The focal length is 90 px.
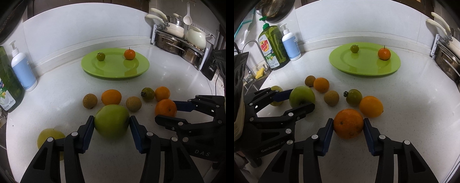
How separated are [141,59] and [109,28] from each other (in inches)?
9.01

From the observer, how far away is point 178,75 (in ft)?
0.830

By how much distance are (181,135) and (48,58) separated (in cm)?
42.4

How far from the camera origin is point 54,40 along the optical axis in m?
0.221

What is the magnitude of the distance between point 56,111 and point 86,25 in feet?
1.106

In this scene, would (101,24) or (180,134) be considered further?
(101,24)

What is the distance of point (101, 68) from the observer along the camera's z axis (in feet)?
0.806

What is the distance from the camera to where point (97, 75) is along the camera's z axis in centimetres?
20.2

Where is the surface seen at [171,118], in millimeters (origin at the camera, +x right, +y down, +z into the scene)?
(82, 32, 98)

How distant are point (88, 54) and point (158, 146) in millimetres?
335

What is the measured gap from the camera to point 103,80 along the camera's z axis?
218 mm

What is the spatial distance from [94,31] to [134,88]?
308mm

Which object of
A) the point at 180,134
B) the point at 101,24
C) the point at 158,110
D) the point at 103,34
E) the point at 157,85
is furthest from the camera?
the point at 103,34

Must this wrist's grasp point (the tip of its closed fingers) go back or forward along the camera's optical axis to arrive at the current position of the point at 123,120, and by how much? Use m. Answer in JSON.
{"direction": "back", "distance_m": 0.029}

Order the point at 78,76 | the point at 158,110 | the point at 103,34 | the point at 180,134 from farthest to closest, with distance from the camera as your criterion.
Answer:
the point at 103,34 > the point at 78,76 > the point at 158,110 > the point at 180,134

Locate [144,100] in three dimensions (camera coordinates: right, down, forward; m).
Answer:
(0.067, 0.011, 0.174)

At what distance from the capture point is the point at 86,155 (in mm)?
104

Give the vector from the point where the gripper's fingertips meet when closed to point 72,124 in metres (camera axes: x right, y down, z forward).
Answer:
(-0.071, 0.017, 0.007)

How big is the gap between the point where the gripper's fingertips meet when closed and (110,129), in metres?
0.037

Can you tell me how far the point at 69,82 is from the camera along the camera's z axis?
0.217m

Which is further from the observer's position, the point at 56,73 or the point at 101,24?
the point at 101,24

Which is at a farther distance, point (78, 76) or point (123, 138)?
point (78, 76)

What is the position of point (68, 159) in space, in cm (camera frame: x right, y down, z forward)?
(-3.2, 4.6, 4.4)

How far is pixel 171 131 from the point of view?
4.90 inches

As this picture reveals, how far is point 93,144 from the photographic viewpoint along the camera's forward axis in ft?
0.382

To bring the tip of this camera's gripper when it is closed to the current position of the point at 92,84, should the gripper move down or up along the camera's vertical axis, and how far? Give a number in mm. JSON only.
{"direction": "up", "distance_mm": 63}

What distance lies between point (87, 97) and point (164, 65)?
0.324 m
